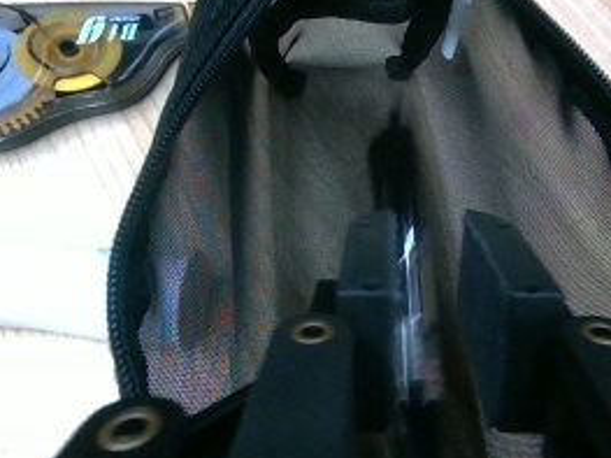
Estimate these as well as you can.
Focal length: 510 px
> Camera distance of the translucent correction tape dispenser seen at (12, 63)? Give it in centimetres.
Roughly 16.9 cm.
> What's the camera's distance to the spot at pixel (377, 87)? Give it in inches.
Roughly 7.0 in.
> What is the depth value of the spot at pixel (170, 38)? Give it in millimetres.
I'd estimate 178 mm.
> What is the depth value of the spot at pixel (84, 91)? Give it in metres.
0.169 m or so.
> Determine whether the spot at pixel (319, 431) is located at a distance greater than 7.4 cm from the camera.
no
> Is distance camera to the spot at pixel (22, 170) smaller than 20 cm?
yes
